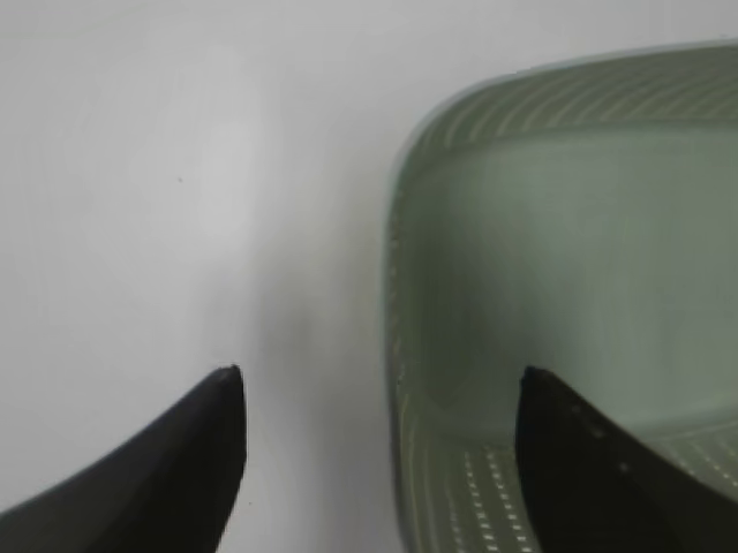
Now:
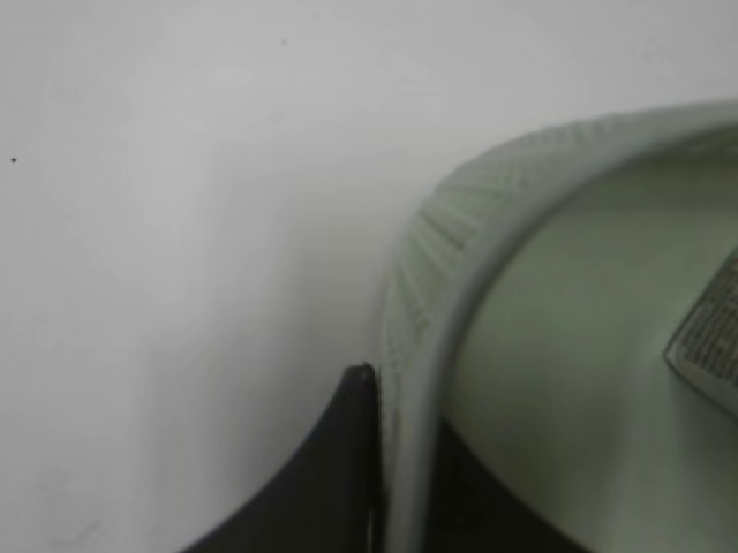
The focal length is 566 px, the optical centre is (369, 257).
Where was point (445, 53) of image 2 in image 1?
out of view
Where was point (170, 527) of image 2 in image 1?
out of view
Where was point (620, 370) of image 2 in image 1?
out of view
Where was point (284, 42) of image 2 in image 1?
out of view
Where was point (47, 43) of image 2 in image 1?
out of view
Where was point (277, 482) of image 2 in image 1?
on the gripper
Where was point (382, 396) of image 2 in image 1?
on the gripper
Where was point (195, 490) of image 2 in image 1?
out of view
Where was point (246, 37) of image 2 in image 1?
out of view
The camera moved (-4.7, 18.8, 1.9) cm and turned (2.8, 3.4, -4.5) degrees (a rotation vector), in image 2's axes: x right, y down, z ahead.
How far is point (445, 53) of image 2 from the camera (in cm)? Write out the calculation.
Same point in image 1: out of view, so can't triangulate
Depth ≈ 17.6 cm
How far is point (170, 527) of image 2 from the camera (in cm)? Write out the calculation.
Same point in image 1: out of view, so can't triangulate
Depth ≈ 17.4 cm
